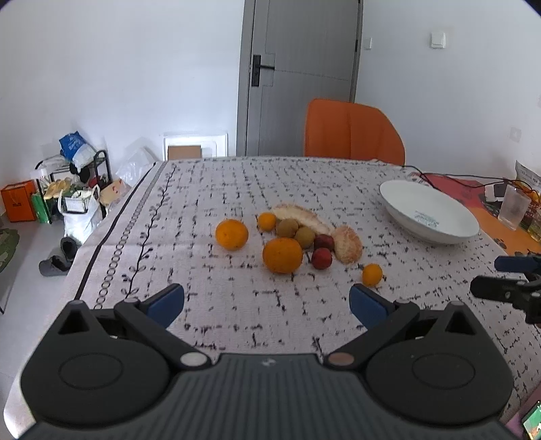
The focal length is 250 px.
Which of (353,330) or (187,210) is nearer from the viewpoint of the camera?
(353,330)

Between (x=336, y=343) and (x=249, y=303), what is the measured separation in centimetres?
8.9

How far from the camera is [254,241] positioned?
0.321m

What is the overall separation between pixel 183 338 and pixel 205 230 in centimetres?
16.3

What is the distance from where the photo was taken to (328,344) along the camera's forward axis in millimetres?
197

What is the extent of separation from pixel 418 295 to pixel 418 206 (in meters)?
0.250

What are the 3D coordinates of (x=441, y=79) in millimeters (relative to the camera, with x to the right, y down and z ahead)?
(847, -721, 858)

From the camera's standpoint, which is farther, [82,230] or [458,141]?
[82,230]

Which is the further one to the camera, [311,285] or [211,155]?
[211,155]

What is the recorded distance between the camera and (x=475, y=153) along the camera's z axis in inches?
30.26

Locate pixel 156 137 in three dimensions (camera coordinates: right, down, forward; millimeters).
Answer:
(-809, -634, 1606)

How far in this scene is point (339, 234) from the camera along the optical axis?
1.063 ft

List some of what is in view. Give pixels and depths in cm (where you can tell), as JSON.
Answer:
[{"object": "rack", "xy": [107, 167], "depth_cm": 158.9}, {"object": "white empty bowl", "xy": [429, 213], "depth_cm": 41.8}, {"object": "orange chair", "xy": [353, 130], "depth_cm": 91.2}, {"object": "glass", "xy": [514, 208]}]

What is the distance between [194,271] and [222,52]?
1667 mm

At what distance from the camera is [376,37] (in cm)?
125.8

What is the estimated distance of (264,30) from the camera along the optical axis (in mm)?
1332

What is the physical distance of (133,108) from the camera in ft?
4.762

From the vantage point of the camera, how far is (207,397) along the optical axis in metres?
0.045
